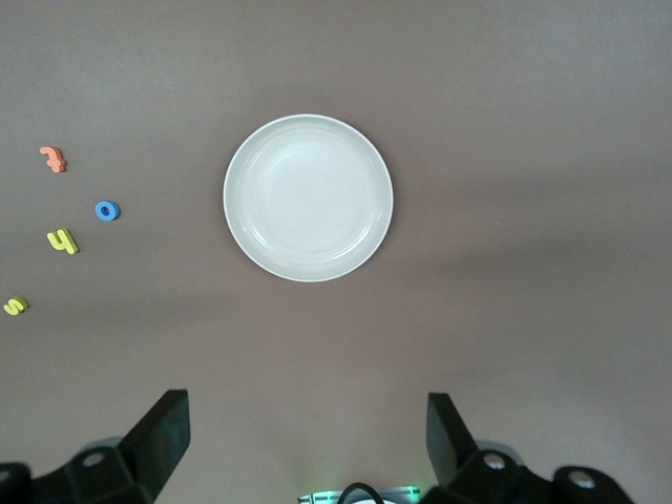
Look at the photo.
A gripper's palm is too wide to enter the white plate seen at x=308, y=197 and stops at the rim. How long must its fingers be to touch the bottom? 1.5 cm
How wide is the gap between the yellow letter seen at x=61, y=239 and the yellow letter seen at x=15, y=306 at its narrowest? 9.7 cm
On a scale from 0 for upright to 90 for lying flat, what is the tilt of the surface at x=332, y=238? 88°
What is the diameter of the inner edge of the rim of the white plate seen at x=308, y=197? 18.6 cm
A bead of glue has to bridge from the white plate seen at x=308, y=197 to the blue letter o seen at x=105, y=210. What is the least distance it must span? 14.0 cm
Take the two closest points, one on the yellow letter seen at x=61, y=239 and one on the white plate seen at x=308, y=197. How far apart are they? 20.7 cm
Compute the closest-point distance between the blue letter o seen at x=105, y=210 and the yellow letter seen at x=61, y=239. 4.6 cm
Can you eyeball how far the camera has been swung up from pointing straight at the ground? 19°
